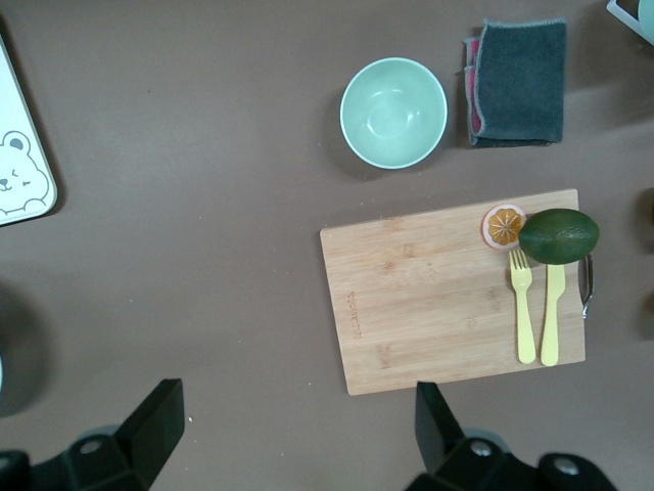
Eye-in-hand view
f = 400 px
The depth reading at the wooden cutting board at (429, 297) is 52 centimetres.
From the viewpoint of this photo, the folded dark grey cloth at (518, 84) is 46 centimetres away.
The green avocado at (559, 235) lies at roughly 44 centimetres from the camera.
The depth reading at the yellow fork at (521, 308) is 52 centimetres.
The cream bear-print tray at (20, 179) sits 52 centimetres from the camera.
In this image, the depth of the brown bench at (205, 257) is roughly 53 centimetres.
